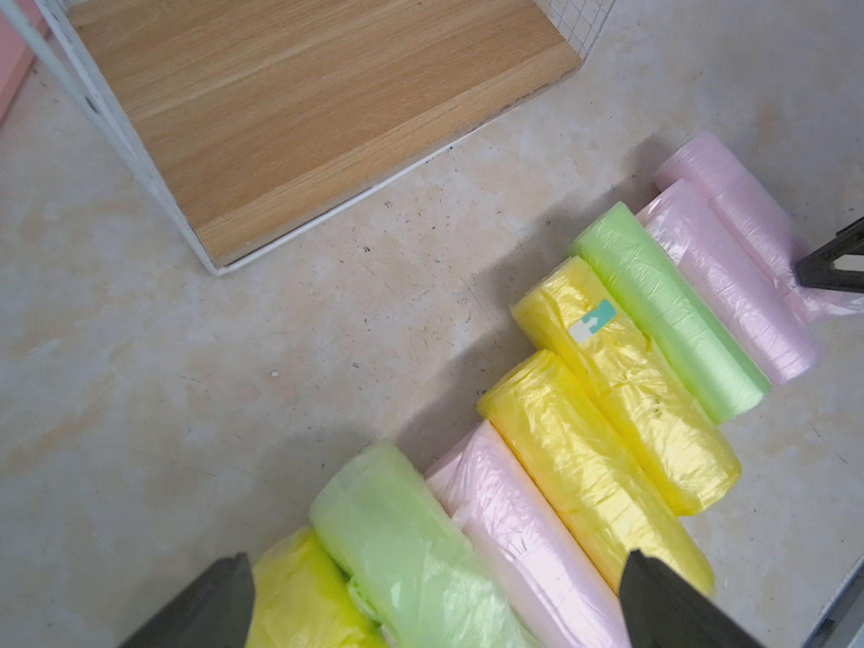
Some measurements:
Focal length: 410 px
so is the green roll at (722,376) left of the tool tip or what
no
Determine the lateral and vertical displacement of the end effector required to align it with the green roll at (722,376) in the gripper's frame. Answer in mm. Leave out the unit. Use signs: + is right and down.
(159, 28)
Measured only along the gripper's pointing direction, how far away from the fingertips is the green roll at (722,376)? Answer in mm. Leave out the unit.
126
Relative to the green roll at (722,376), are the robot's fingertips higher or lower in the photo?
lower
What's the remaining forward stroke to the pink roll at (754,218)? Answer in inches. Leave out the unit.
8.1
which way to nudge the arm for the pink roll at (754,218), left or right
right
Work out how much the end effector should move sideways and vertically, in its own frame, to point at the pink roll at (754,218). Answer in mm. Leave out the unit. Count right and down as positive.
(210, -34)
